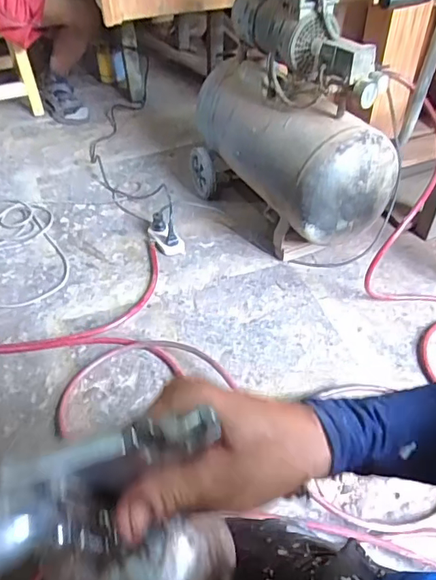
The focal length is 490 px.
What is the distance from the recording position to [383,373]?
3.401ft

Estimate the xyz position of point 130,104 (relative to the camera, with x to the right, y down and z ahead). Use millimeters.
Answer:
(-329, -700, 2007)

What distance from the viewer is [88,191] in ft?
5.32

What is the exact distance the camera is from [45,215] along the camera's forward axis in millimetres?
1537

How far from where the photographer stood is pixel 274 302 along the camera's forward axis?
47.72 inches

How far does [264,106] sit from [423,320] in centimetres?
64.9

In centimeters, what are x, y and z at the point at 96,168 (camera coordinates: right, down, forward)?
(-39.7, -39.0, 169.9)

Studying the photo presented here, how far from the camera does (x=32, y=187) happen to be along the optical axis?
162.7 cm

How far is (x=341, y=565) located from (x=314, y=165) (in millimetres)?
824

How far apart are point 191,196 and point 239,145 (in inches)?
11.56

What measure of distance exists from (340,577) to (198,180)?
1.23 metres

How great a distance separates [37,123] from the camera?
1977mm

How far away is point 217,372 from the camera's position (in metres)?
1.04

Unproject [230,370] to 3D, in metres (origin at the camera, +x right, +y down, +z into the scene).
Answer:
(0.028, 0.177, 1.055)

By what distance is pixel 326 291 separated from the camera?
4.063 feet

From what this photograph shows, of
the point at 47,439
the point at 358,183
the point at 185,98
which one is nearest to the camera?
the point at 47,439

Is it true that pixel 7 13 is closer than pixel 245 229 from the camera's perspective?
No

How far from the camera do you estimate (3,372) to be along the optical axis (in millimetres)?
1080

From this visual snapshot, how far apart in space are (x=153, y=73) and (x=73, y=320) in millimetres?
1301

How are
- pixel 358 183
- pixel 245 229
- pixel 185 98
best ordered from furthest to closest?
1. pixel 185 98
2. pixel 245 229
3. pixel 358 183

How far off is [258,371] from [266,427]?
80.6cm

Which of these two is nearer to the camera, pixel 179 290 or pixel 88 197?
pixel 179 290

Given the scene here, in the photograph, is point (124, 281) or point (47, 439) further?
point (124, 281)
